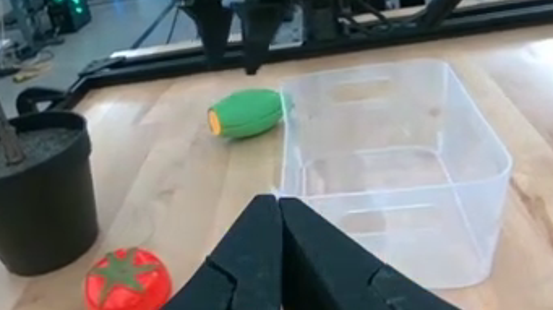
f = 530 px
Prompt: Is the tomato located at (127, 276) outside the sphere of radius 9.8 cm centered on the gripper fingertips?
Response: Yes.

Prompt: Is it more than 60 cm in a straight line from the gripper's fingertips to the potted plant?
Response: No.

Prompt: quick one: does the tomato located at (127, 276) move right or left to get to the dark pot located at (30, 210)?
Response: Left.

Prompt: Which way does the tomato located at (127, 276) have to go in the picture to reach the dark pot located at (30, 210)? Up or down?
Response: Up.

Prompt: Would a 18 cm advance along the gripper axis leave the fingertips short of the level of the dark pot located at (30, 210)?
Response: Yes.

